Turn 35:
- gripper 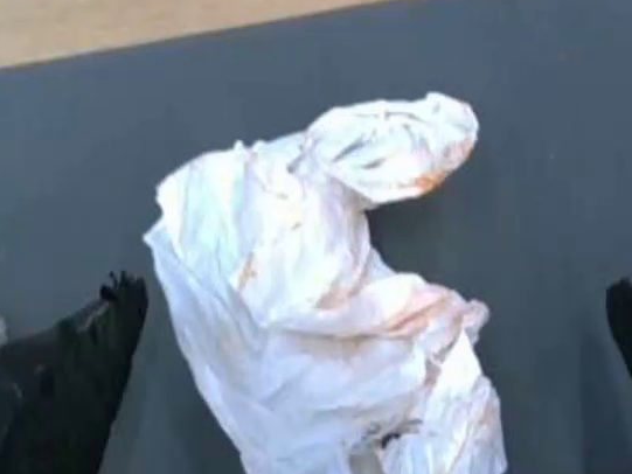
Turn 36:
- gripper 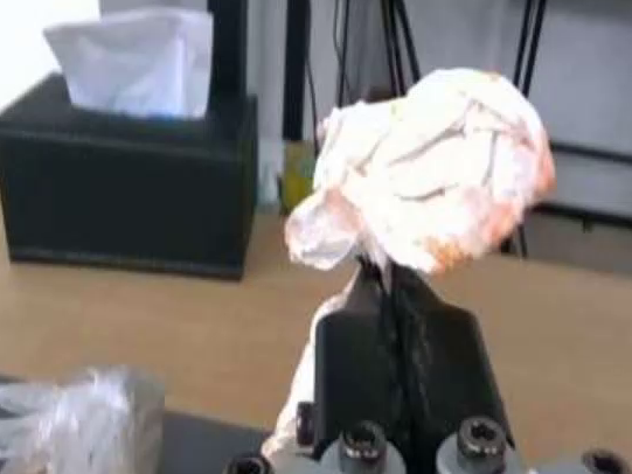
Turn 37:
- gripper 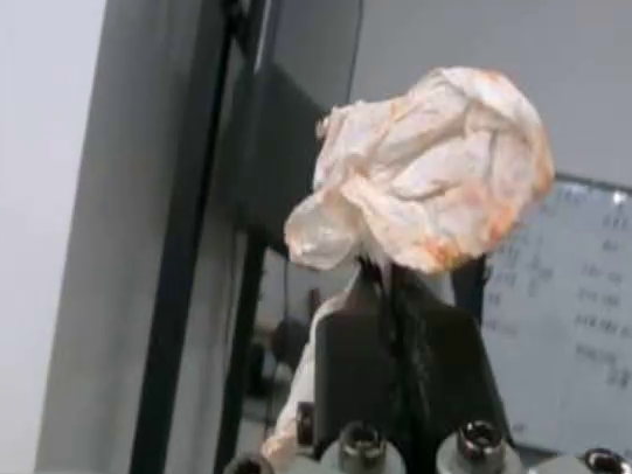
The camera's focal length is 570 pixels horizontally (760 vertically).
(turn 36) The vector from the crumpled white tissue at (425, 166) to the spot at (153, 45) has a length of 16.3 inches.
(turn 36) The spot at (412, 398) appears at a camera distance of 4.1 inches.
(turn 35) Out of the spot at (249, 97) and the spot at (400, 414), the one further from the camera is the spot at (249, 97).
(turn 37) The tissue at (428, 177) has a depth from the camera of 4.8 inches.
